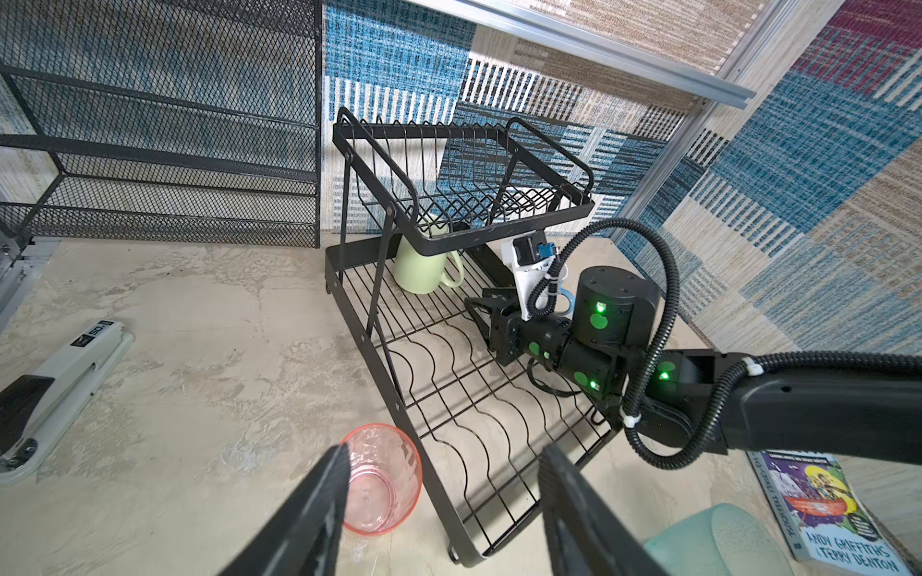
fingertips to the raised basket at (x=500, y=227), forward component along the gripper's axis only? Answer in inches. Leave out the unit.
9.2

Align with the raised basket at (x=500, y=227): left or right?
right

